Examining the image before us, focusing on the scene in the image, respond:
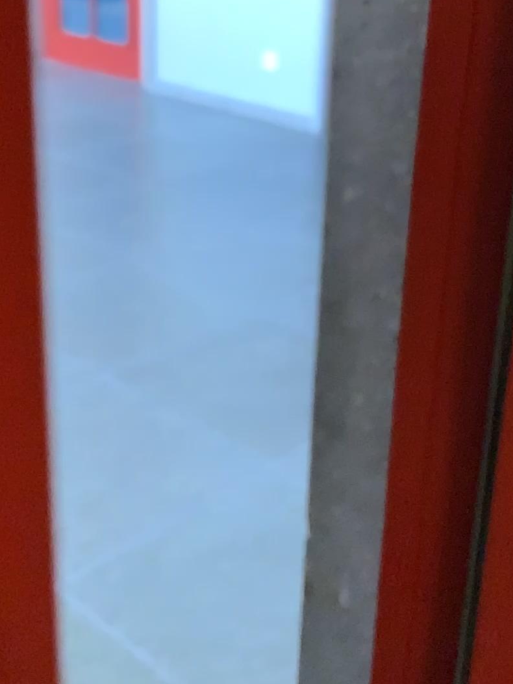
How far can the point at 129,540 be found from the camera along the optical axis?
248cm

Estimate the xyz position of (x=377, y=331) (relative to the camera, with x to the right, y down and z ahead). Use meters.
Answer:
(0.05, 0.00, 0.45)

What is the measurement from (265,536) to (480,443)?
89.8 inches

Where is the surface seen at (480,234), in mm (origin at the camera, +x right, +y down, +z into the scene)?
(56, -27, 267)

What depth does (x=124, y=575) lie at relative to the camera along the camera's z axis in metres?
2.36

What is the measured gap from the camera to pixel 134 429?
293 centimetres

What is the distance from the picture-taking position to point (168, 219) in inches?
180

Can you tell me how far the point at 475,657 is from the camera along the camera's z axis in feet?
0.97

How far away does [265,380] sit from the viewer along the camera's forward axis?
3.22 metres

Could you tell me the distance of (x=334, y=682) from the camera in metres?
0.49

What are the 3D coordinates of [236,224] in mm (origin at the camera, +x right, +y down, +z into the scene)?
(-83, -495, 4454)

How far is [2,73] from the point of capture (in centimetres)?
31

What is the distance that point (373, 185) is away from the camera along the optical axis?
427 mm
